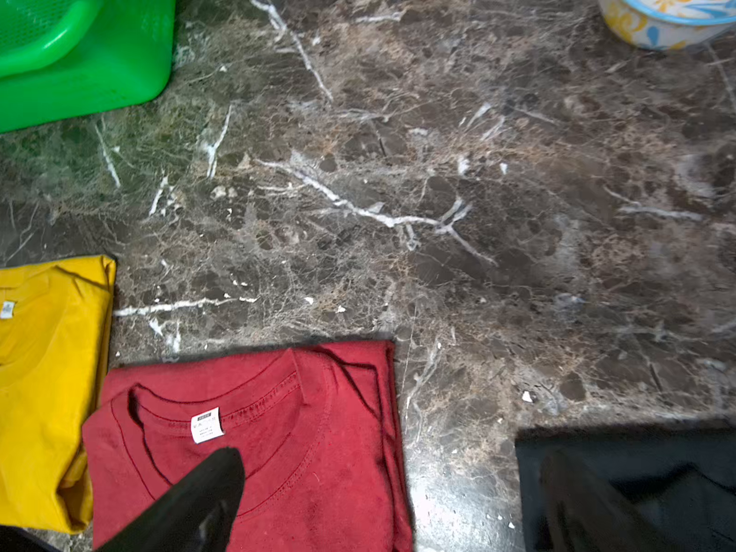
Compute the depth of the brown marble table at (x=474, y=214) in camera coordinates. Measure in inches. 9.2 in.
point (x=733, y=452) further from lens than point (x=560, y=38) No.
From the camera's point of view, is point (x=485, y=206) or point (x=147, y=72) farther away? Point (x=147, y=72).
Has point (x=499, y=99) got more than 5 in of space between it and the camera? Yes.
